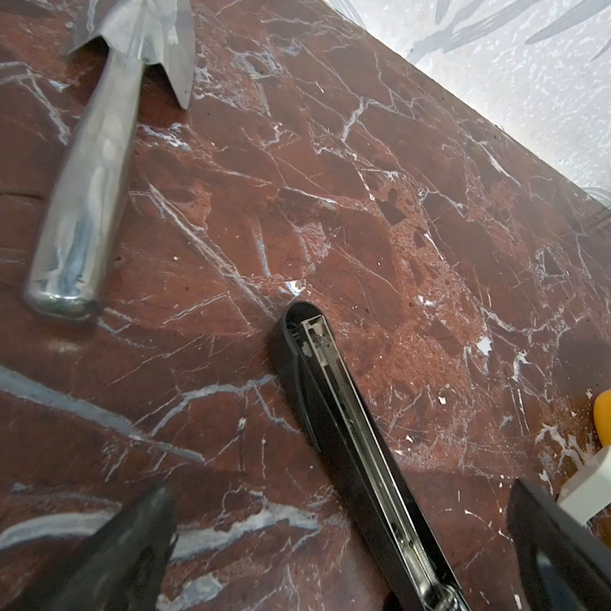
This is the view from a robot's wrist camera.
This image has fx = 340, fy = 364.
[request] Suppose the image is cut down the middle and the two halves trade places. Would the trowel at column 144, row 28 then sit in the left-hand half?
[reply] no
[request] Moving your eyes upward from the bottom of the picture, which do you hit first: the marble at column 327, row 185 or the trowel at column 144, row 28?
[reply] the marble
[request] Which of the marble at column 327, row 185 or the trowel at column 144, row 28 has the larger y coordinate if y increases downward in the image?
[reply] the marble
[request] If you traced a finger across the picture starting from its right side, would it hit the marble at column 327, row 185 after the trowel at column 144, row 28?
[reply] no
